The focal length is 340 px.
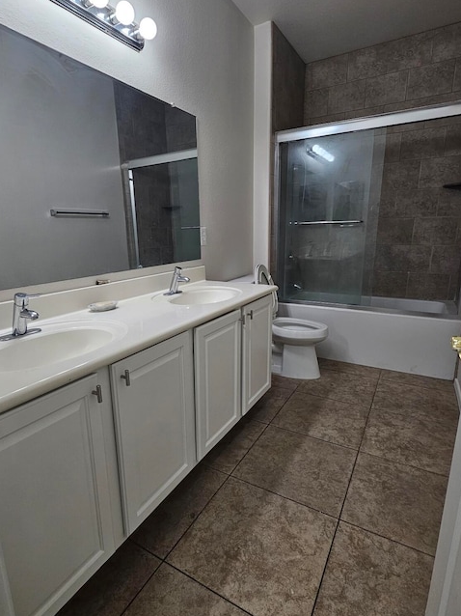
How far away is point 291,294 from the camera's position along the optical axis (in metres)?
3.23

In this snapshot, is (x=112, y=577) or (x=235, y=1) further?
(x=235, y=1)

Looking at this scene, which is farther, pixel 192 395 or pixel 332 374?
pixel 332 374

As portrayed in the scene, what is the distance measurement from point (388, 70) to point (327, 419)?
116 inches

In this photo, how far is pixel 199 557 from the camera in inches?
46.7

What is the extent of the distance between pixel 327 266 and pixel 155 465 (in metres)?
2.58

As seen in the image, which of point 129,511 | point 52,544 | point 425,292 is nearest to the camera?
point 52,544

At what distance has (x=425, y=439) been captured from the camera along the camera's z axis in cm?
191

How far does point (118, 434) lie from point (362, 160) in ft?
9.89

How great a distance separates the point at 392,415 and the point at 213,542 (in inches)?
54.0

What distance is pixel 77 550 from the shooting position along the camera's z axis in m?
0.87

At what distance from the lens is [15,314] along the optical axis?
3.49 feet

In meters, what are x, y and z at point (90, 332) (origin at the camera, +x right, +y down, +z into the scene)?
(-0.50, 0.09, 1.18)

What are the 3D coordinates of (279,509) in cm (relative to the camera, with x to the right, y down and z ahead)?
(19, 82, 141)

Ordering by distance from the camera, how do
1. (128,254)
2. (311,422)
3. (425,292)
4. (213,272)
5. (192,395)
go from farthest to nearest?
(425,292), (213,272), (311,422), (128,254), (192,395)

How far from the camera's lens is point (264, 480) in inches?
61.6

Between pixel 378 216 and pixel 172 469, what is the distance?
2.92 m

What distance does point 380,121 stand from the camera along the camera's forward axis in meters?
2.64

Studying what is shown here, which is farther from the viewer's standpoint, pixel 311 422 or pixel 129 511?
pixel 311 422

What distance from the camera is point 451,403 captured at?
7.47 feet

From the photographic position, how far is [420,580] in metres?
1.15

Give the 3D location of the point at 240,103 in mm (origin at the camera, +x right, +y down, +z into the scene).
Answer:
(63, -1488, 2542)

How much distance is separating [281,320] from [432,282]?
1.47 metres
